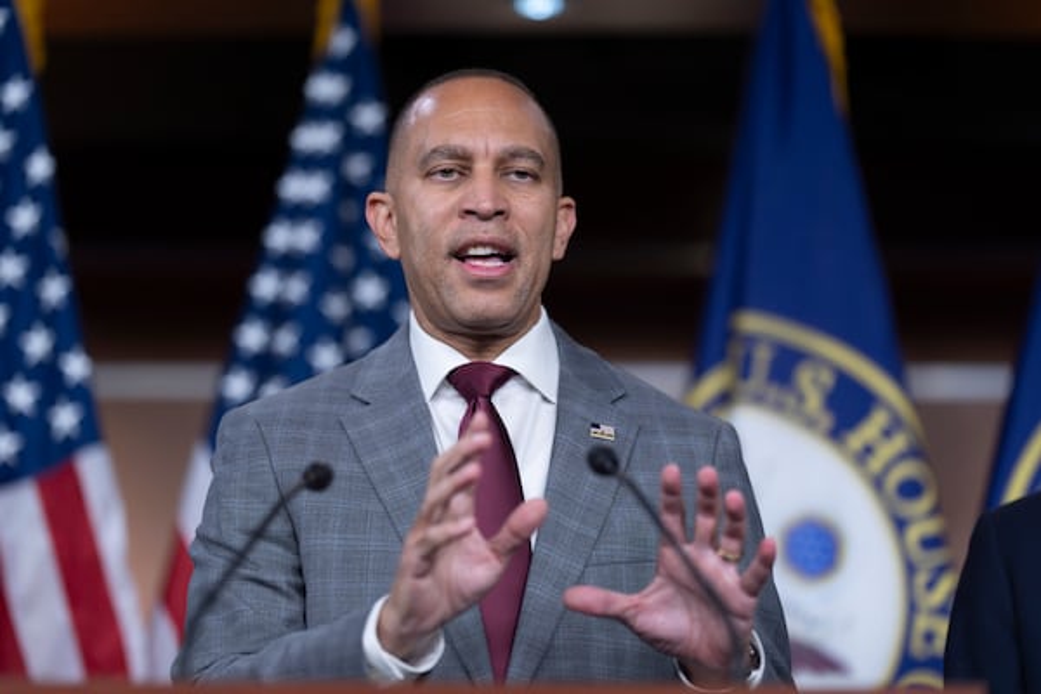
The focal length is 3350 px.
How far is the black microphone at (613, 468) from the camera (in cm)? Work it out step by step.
Edges: (590, 447), (745, 669)
Real size across the line of sight ~ 27.6 cm
Size in the image = sqrt((745 - 590)**2 + (669 - 447)**2) = 271 px
Depth = focal length * real size / size in the image = 3350 * 27.6 / 271 = 341.2 cm
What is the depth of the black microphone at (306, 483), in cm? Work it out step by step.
Edges: (324, 462), (174, 665)
Real size across the line of sight ~ 26.2 cm
Size in the image = sqrt((324 - 174)**2 + (665 - 462)**2) = 252 px
Depth = focal length * real size / size in the image = 3350 * 26.2 / 252 = 348.3 cm
